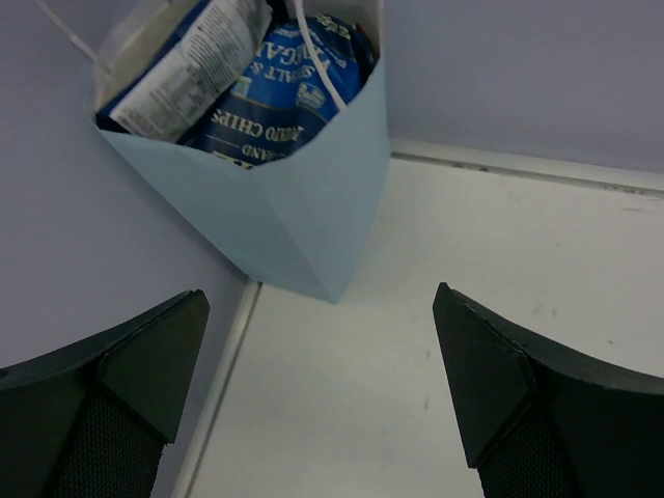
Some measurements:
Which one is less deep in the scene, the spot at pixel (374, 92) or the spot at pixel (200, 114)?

spot at pixel (374, 92)

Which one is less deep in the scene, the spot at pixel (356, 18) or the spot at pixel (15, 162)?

spot at pixel (15, 162)

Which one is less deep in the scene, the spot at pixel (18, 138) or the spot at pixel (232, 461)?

spot at pixel (18, 138)

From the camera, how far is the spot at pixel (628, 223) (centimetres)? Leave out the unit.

41.8

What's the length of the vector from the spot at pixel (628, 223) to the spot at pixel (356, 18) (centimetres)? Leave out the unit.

34.6

